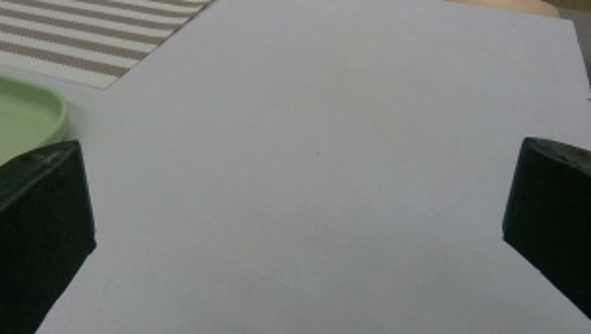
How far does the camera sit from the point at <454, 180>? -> ~20 centimetres
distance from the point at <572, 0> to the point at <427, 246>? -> ~149 centimetres
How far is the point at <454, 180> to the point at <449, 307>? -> ~7 centimetres
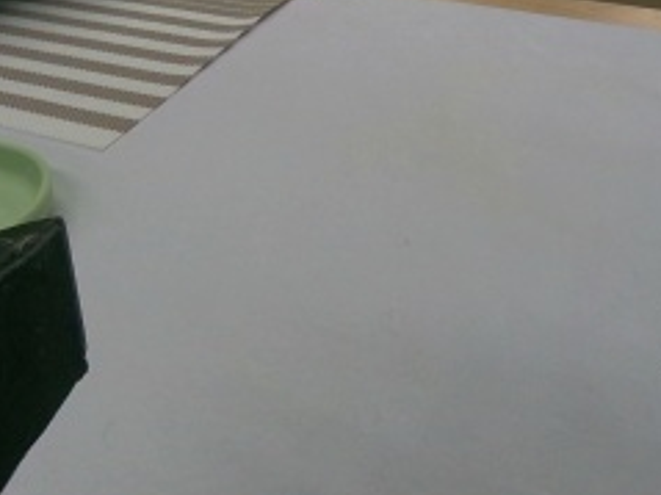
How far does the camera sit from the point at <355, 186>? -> ~23 centimetres
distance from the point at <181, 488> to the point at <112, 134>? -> ~17 centimetres
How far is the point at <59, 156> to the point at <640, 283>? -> ~23 centimetres
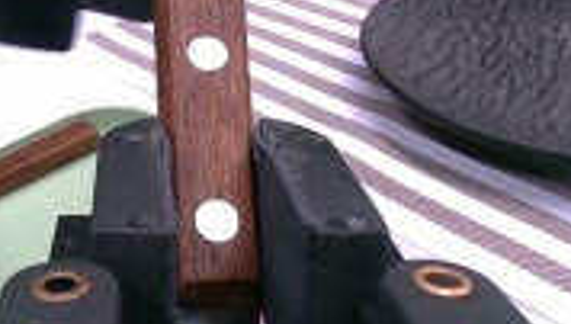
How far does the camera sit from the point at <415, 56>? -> ~36 centimetres
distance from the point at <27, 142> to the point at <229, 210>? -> ~24 centimetres
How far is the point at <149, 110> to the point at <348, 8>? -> ~16 centimetres
